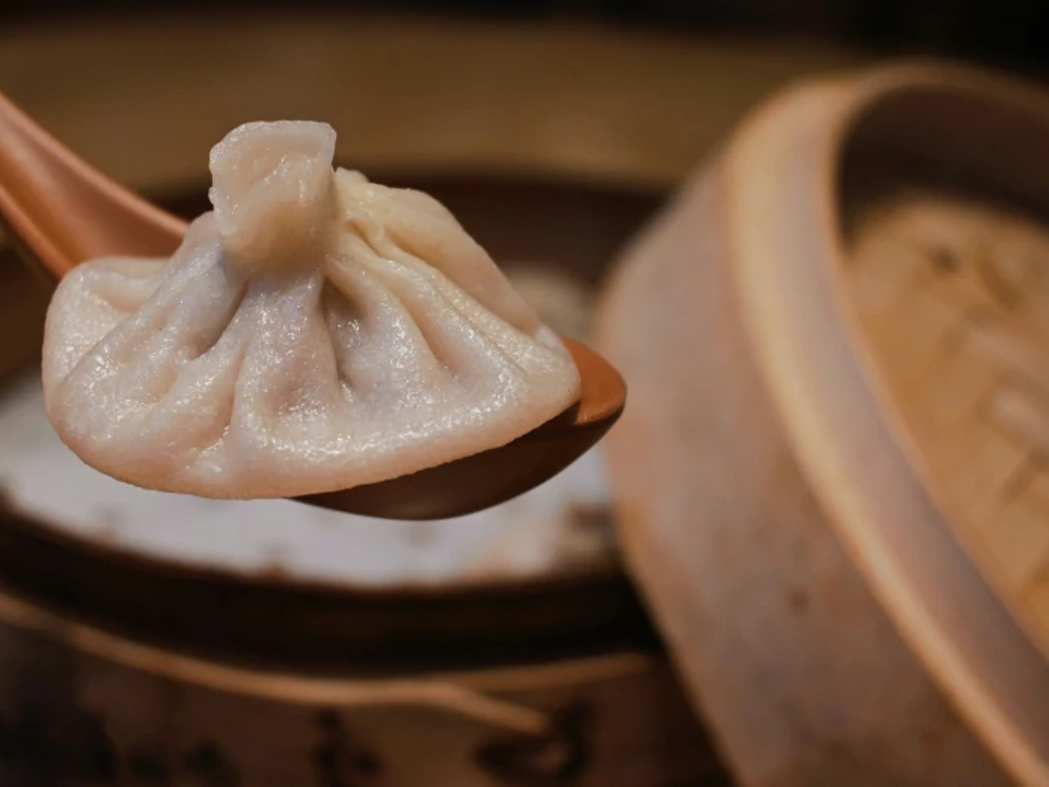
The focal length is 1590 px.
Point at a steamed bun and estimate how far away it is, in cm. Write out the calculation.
Pixel: (296, 335)
Edges: (42, 358), (549, 330)
Size in pixels = sqrt((549 - 42)**2 + (358 - 330)**2) = 508 px
Actual size ~ 5.5 cm
Distance from the camera = focal length * actual size / size in pixels = 1590 * 5.5 / 508 = 17.2 cm
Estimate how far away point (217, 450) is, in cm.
16.8
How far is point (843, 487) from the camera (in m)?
0.224
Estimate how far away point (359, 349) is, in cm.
17.8
